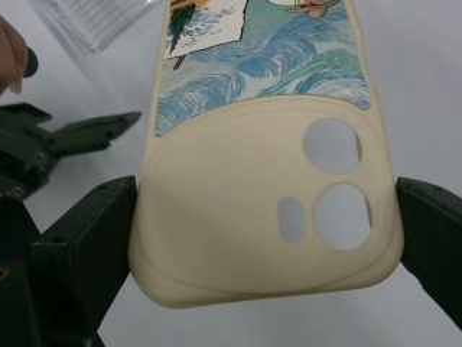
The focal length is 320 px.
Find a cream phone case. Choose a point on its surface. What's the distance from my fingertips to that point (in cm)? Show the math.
Where the fingertips would meet: at (261, 191), depth ≈ 11.2 cm
Cream phone case: at (263, 75), depth ≈ 9.4 cm
Forward = object depth - fingertip depth = 9.4 - 11.2 = -1.8 cm
Right of the fingertips ≈ -0.1 cm
Down from the fingertips ≈ -3.6 cm
Straight-line distance = sqrt(forward^2 + right^2 + down^2) = sqrt((-1.8)^2 + (-0.1)^2 + (-3.6)^2) = 4.0 cm
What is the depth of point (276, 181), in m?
0.082
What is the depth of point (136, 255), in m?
0.083
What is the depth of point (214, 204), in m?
0.082
